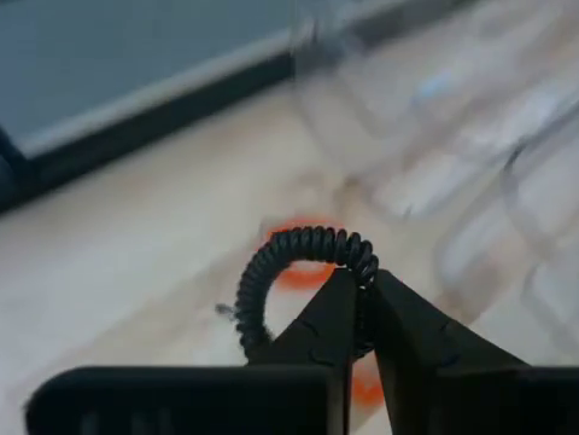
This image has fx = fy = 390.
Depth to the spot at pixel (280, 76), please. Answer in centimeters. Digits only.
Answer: 32.4
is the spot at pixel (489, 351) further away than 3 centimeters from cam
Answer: Yes.
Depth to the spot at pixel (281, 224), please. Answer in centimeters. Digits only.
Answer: 27.1
